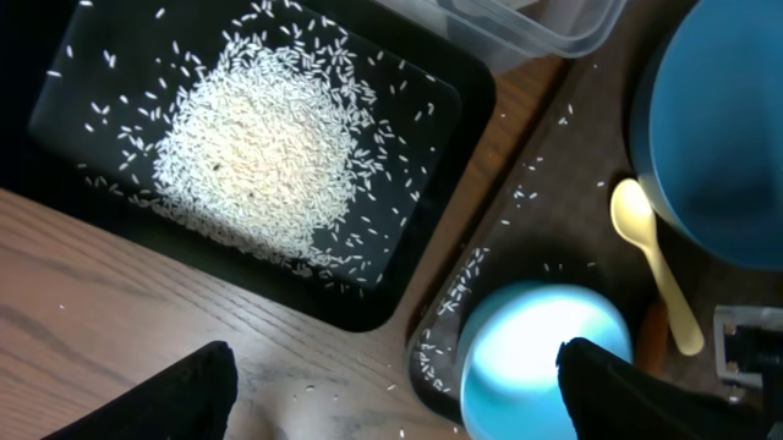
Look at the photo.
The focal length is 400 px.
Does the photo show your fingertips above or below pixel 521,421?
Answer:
The fingertips appear above pixel 521,421 in the photo.
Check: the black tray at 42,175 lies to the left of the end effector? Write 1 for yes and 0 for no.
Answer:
1
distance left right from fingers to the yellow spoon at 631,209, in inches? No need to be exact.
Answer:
Lining my fingers up with the yellow spoon at 631,209 takes a sideways move of 7 inches right.
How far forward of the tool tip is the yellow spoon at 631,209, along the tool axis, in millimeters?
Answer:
The approach depth from the fingertips to the yellow spoon at 631,209 is about 195 millimeters.
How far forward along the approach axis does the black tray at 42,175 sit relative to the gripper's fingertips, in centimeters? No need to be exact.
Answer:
The fingertips would draw even with the black tray at 42,175 after a forward move of 16 centimeters.
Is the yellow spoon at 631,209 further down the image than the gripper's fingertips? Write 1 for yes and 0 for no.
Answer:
0.
